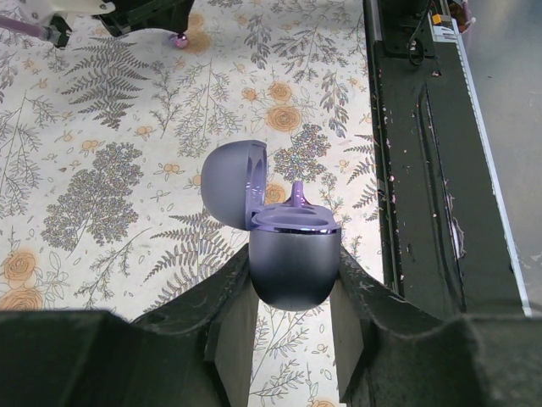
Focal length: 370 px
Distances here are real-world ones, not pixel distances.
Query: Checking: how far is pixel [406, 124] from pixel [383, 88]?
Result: Roughly 0.061 metres.
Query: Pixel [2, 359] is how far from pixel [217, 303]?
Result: Roughly 0.055 metres.
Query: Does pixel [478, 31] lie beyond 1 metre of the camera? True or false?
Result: False.
